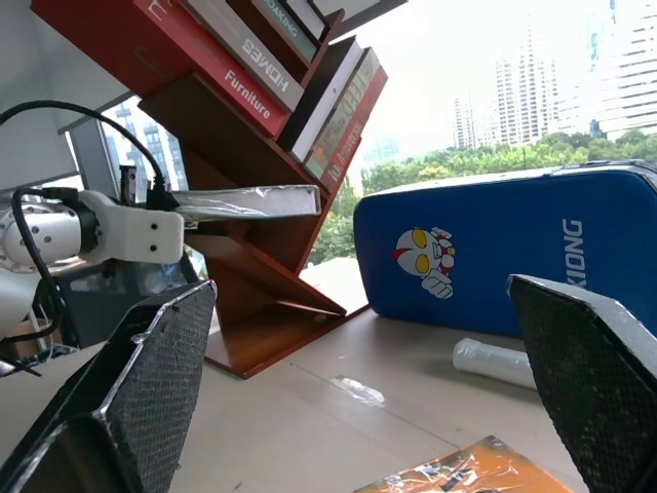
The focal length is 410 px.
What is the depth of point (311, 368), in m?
0.428
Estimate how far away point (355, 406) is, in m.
0.346
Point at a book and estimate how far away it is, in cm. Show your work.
Position in the image: (246, 200)
Edges: (246, 188), (248, 219)
Size in the image = sqrt((248 - 246)^2 + (219 - 188)^2) = 31 px
Actual size: about 3.1 cm
Depth = focal length * actual size / size in the image = 410 * 3.1 / 31 = 41.0 cm
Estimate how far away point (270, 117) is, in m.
0.424
